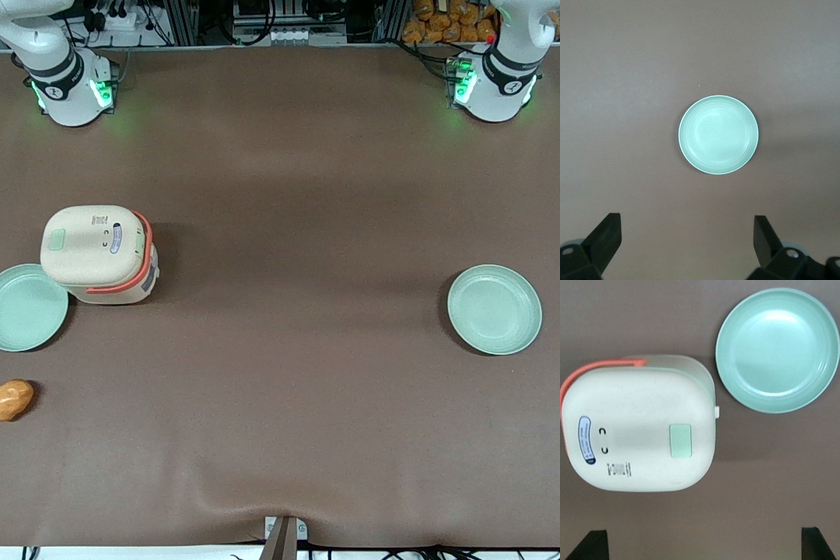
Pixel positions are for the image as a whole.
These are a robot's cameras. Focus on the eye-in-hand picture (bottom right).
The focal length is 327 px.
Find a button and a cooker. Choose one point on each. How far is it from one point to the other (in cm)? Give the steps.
Button: at (681, 441), depth ≈ 39.9 cm
Cooker: at (638, 422), depth ≈ 39.1 cm
Gap in the image plane ≈ 5.6 cm
Depth gap = 39.9 - 39.1 = 0.8 cm
Straight-line distance = √(gap in the image plane² + depth gap²) = √(5.6² + 0.8²) = 5.7 cm
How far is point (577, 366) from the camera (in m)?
0.557
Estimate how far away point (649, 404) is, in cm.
38.5
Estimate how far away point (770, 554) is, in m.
0.682
